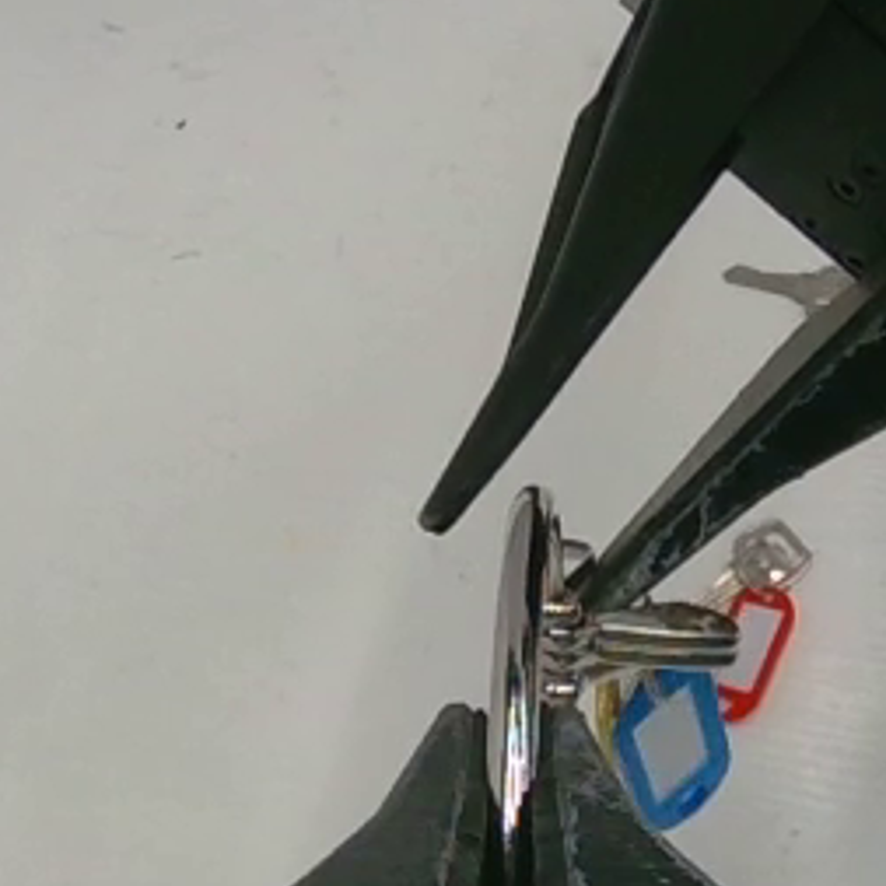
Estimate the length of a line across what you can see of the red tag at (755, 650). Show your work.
Actual size ≈ 4.3 cm
Opposite edges: (745, 719), (765, 591)
Size in pixels = √((765 - 745)² + (719 - 591)²) = 130 px
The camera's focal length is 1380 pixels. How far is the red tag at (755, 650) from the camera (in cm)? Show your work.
Depth = focal length × actual size / size in pixels = 1380 × 4.3 / 130 = 45.6 cm
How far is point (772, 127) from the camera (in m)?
0.180
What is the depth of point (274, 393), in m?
0.531
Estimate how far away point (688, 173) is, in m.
0.170
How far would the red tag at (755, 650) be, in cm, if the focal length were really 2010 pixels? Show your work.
Depth = focal length × actual size / size in pixels = 2010 × 4.3 / 130 = 66.5 cm
